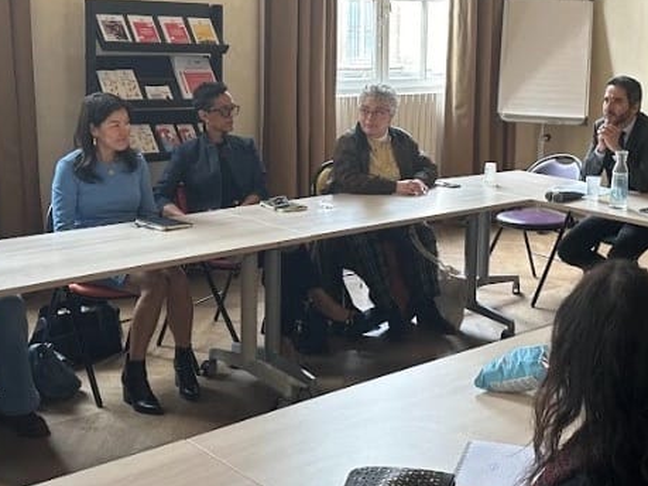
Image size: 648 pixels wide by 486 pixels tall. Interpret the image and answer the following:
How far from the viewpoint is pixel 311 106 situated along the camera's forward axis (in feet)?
23.0

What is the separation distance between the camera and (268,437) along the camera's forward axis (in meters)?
2.38

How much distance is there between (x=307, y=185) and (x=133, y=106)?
1.24 m

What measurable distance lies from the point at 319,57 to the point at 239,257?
2604 mm

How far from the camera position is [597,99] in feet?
26.5

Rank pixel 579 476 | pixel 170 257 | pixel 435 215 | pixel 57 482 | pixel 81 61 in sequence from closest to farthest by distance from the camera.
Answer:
pixel 579 476
pixel 57 482
pixel 170 257
pixel 435 215
pixel 81 61

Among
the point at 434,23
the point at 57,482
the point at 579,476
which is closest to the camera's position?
the point at 579,476

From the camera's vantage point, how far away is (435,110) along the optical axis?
796 cm

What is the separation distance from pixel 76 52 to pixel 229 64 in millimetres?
919

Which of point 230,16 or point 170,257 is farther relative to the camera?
point 230,16

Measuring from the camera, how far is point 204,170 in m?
5.39

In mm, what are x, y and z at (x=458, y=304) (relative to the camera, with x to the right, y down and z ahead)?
(623, 285, 5430)

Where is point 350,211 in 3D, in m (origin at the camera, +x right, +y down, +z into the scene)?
(0.11, -0.13, 4.93)

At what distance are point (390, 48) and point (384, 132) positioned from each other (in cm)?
253

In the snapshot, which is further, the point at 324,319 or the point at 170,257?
the point at 324,319

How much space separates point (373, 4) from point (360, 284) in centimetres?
219

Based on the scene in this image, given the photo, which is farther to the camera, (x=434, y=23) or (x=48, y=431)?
(x=434, y=23)

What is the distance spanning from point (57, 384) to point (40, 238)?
0.61m

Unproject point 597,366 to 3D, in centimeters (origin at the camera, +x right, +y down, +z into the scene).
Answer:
(39, 18, 166)

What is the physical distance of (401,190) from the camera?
5344mm

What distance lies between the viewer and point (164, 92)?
20.9 ft

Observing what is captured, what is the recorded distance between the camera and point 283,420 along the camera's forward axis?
2.47 m

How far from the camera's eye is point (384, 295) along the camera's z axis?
5.33m
